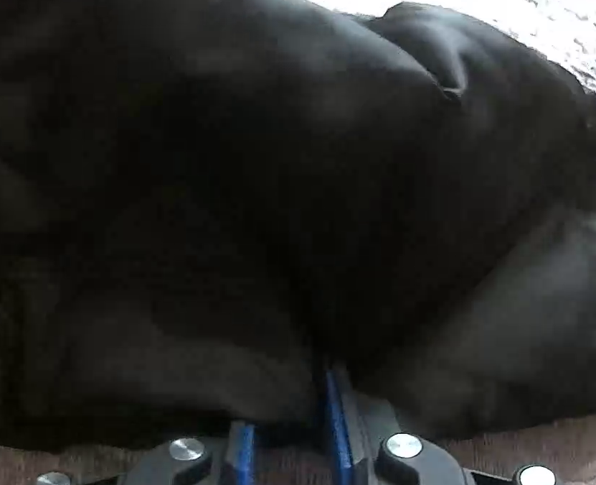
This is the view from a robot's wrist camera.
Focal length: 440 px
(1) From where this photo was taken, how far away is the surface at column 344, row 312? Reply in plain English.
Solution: Seen from the camera, the surface at column 344, row 312 lies at a depth of 12.0 centimeters.
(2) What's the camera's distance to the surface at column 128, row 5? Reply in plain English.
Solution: From the viewpoint of this photo, the surface at column 128, row 5 is 8.9 centimeters away.
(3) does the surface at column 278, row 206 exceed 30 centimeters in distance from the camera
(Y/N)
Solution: N
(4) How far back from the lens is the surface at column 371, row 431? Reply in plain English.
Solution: From the lens, the surface at column 371, row 431 is about 8.8 centimeters away.
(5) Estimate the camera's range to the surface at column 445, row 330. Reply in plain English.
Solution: The surface at column 445, row 330 sits 13.2 centimeters from the camera.
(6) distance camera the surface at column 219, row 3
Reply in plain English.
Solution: The estimated depth of the surface at column 219, row 3 from the camera is 9.7 centimeters.
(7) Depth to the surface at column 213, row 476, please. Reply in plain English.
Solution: The distance from the camera to the surface at column 213, row 476 comes out to 7.6 centimeters.
